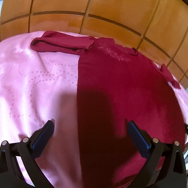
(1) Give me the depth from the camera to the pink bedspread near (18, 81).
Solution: 11.7 cm
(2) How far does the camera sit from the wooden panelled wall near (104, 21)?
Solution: 38.6 cm
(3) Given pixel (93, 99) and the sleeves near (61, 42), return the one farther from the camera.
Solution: the sleeves near (61, 42)
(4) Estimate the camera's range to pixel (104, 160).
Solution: 8.4 cm
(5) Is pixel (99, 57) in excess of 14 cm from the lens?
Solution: yes
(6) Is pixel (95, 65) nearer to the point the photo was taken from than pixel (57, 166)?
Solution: no
